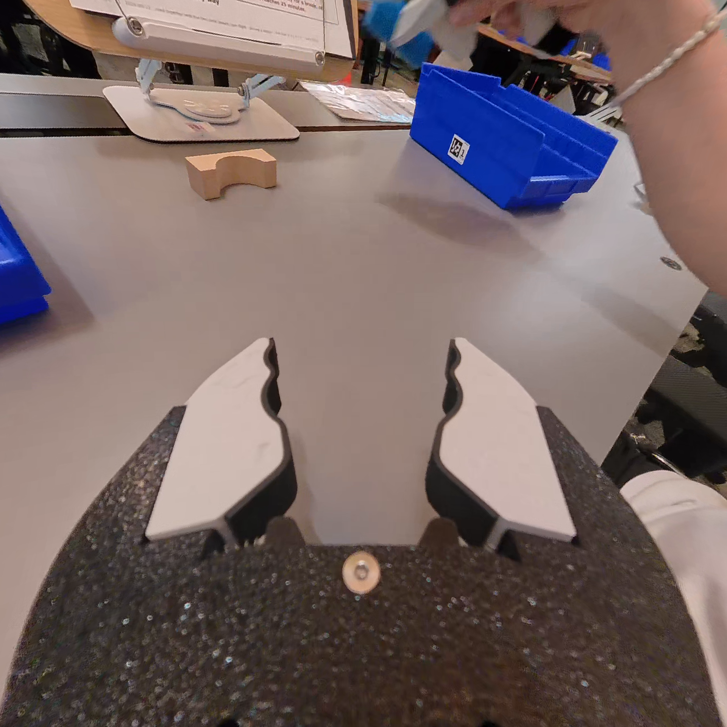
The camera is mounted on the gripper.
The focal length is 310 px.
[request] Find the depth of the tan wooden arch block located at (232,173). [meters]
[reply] 0.344 meters
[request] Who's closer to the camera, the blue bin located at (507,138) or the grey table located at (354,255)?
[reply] the grey table
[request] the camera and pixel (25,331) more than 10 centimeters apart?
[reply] yes
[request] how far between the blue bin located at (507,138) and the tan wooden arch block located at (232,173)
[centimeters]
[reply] 38.1 centimeters
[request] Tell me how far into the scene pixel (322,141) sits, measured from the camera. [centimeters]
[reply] 48.8 centimeters
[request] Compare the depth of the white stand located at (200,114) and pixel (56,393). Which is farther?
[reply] the white stand located at (200,114)
